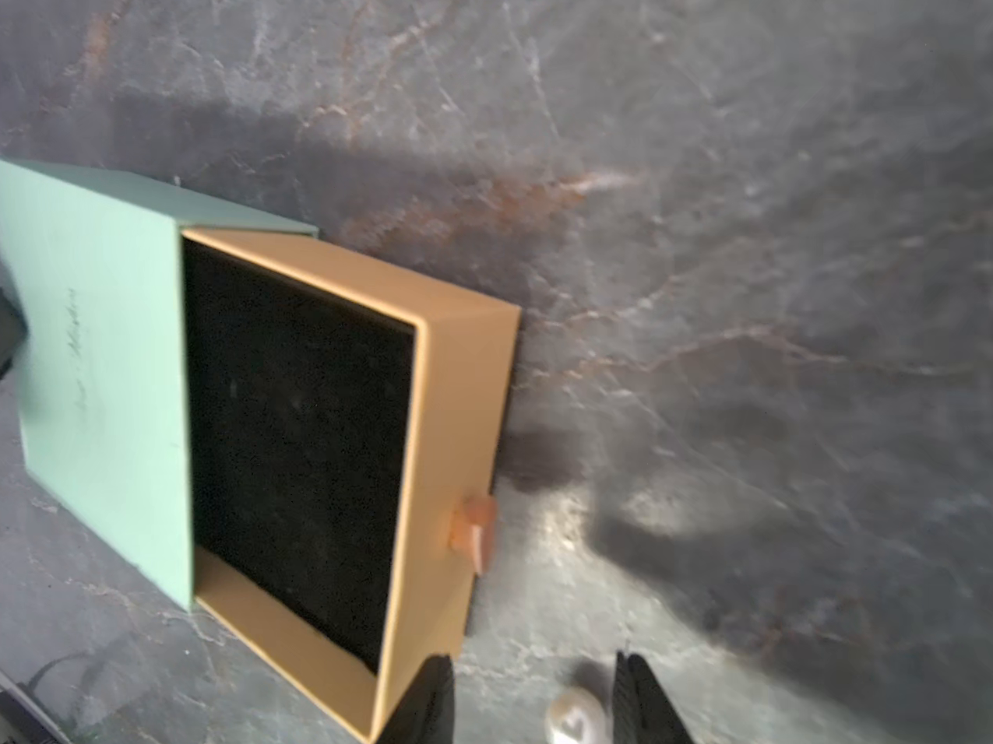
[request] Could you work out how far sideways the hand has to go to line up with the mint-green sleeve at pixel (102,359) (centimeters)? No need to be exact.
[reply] 10 cm to the left
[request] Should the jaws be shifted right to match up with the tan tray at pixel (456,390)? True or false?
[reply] false
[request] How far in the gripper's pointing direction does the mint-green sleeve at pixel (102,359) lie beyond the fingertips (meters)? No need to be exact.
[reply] 0.05 m
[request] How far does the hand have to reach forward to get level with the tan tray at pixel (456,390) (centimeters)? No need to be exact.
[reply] 2 cm
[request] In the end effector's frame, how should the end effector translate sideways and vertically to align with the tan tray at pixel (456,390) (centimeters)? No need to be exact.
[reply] 1 cm to the left, then 5 cm up
